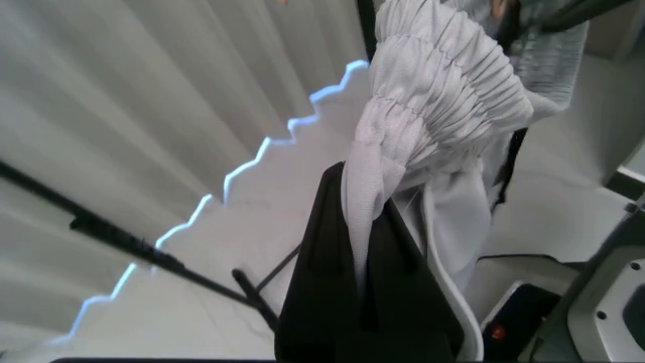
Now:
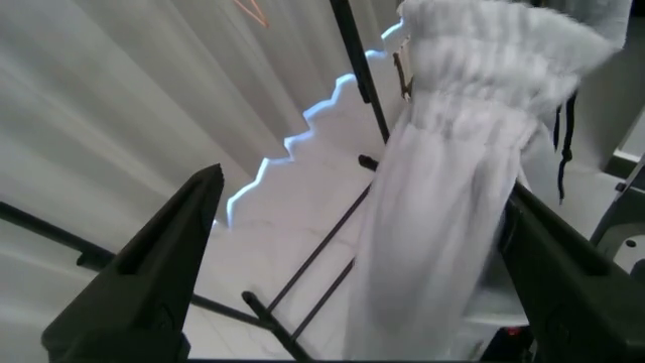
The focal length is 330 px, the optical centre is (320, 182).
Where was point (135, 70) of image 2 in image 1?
[142, 33]
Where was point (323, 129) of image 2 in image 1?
[327, 114]
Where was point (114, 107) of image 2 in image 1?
[118, 70]
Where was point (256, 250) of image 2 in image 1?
[250, 229]
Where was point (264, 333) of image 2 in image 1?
[251, 312]
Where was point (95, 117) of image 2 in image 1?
[97, 78]
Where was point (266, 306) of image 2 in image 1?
[255, 285]
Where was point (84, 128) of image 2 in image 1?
[85, 89]
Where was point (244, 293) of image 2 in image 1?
[234, 271]
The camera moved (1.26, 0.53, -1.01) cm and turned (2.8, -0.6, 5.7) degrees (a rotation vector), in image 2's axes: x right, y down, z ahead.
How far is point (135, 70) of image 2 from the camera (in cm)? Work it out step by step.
Match in image 1: (142, 33)
Lens distortion: small
Corrected for the turn = (142, 33) rotated by (-2.8, 0.6, -5.7) degrees = (137, 70)
Parallax in x = 137 - 135 = 2 px, too small to triangulate
Estimated depth ~ 102.1 cm
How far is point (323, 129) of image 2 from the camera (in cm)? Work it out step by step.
Match in image 1: (327, 114)
Lens distortion: small
Corrected for the turn = (327, 114) rotated by (-2.8, 0.6, -5.7) degrees = (324, 130)
Parallax in x = 324 - 323 = 1 px, too small to triangulate
Estimated depth ~ 159.0 cm
